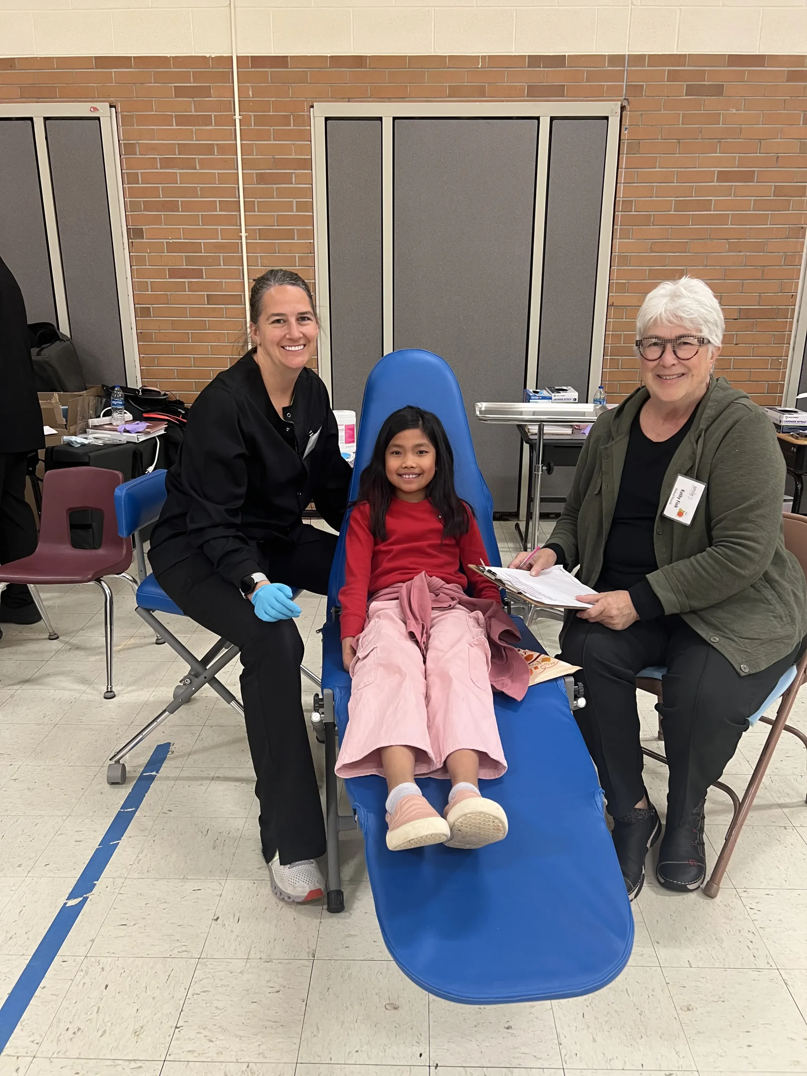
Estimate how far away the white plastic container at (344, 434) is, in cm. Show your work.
Endpoints: (350, 410), (351, 466)
Real span ≈ 23.0 cm
Span in pixels = √((351 − 350)² + (466 − 410)²) = 56 px
Focal length ≈ 750 px
Distance from the camera = focal length × real span ÷ span in pixels = 750 × 23.0 ÷ 56 = 308.0 cm
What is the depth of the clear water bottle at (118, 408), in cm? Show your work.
Endpoints: (116, 385), (119, 425)
Real span ≈ 22.1 cm
Span in pixels = √((119 − 116)² + (425 − 385)²) = 40 px
Distance from the camera = focal length × real span ÷ span in pixels = 750 × 22.1 ÷ 40 = 414.4 cm
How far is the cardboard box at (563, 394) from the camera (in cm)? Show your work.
Endpoints: (545, 393), (578, 393)
Real span ≈ 17.7 cm
Span in pixels = 578 − 545 = 33 px
Distance from the camera = focal length × real span ÷ span in pixels = 750 × 17.7 ÷ 33 = 402.3 cm
